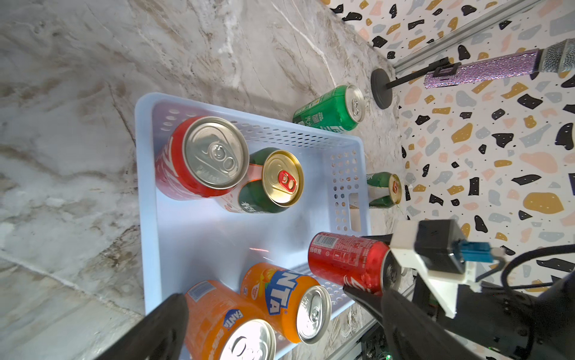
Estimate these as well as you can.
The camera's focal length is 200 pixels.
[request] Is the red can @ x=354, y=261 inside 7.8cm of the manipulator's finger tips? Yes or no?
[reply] No
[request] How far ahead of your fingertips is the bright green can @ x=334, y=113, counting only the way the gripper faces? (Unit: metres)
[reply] 0.250m
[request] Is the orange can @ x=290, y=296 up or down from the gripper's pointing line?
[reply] Down
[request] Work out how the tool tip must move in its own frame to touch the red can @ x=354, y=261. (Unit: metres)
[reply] Right: 0.084m / down: 0.095m / forward: 0.115m
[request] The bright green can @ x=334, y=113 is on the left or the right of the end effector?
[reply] Right
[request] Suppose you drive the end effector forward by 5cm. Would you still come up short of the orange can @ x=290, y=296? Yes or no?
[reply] Yes
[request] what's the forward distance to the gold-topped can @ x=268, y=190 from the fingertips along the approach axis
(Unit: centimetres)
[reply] 10.6cm
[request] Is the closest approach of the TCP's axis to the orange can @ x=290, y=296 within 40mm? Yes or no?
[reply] No
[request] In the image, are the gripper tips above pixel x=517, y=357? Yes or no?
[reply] Yes
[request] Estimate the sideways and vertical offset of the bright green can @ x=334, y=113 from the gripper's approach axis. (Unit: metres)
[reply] Right: 0.075m / up: 0.045m
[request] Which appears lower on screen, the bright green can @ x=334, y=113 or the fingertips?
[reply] The fingertips
